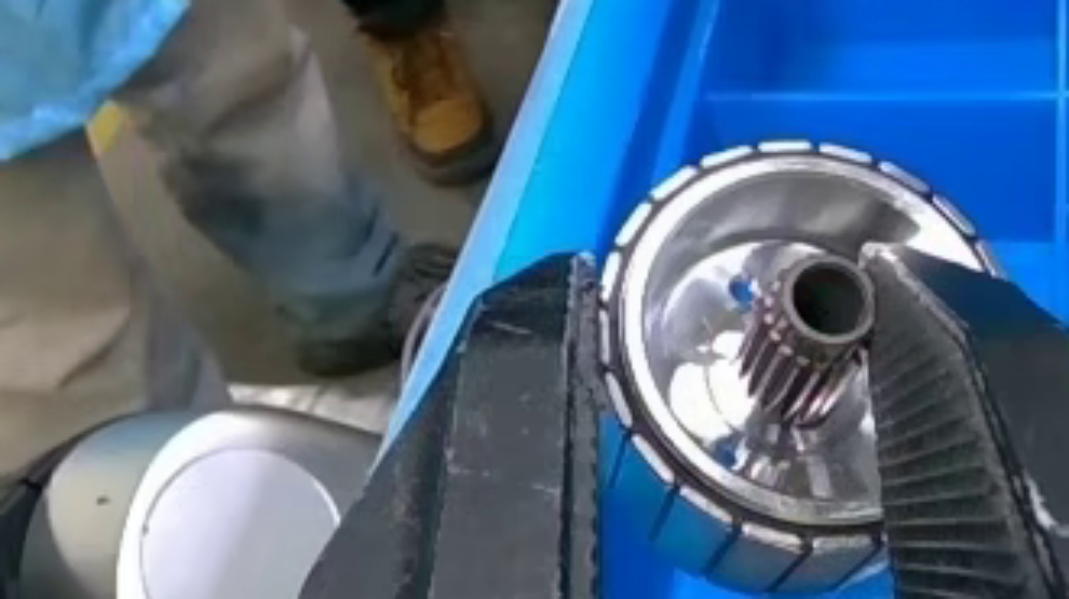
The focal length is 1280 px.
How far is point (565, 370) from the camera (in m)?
0.08
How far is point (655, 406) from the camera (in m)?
0.11
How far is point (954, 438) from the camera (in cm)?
7.7
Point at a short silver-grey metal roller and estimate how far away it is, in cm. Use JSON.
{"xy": [772, 364], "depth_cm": 10.3}
